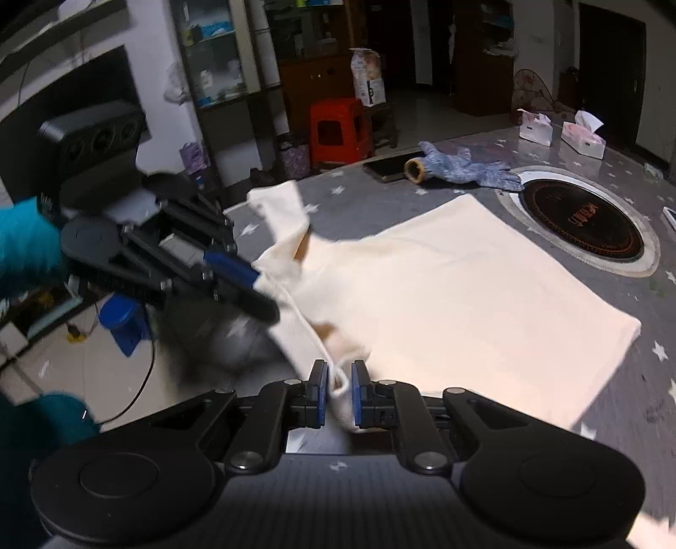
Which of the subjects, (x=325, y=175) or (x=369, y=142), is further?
(x=369, y=142)

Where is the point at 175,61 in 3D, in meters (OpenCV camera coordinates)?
(-0.965, -1.385, 1.307)

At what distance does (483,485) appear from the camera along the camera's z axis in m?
0.046

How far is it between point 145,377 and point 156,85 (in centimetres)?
165.8

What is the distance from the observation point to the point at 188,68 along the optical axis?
1.179 metres

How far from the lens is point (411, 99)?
3770 mm

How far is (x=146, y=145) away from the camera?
61.43 inches

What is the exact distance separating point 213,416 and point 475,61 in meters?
4.139

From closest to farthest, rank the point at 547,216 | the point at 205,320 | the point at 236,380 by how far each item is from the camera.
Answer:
the point at 236,380 < the point at 205,320 < the point at 547,216

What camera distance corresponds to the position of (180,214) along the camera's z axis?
0.671ft

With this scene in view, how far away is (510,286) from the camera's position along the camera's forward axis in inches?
10.97

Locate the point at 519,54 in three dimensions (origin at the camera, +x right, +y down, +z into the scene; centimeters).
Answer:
(231.0, -302.2, 259.5)

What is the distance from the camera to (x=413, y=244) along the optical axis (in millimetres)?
336

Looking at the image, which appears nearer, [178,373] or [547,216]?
[178,373]

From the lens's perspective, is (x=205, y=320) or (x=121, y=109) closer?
(x=121, y=109)

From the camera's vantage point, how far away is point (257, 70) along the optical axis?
136.7 centimetres

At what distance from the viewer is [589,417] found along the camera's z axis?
17.8 centimetres

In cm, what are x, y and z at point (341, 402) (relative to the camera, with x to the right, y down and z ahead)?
(0.2, 5.0, 13.8)

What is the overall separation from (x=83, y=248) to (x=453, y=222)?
36.8cm

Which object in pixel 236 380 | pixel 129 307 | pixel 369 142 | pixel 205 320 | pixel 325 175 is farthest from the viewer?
pixel 369 142

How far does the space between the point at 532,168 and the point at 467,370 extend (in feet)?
1.621

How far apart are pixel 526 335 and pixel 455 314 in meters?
0.069

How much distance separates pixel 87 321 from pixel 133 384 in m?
0.659
